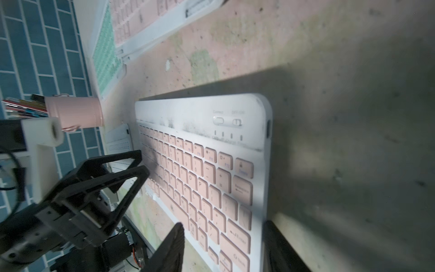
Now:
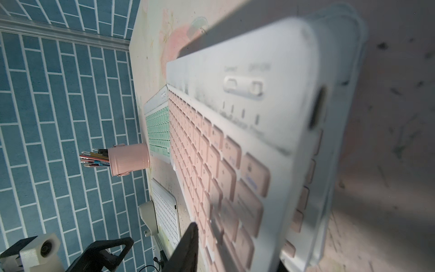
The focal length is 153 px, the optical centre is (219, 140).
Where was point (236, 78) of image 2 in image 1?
moved
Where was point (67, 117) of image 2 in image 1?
out of view
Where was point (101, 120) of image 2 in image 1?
[38, 74]
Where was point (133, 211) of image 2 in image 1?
hidden
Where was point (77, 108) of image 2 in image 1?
[2, 56]
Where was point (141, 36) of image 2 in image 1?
out of view
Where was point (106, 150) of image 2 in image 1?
[42, 97]
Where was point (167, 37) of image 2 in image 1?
out of view
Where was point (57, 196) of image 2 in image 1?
out of view
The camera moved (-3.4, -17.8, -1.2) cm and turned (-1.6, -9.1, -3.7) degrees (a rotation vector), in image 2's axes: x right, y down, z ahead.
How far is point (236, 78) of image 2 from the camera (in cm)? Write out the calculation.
Same point in image 1: it moved, so can't triangulate
Depth ≈ 6.4 cm
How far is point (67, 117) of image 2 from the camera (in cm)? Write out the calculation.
Same point in image 1: out of view, so can't triangulate
Depth ≈ 54.2 cm
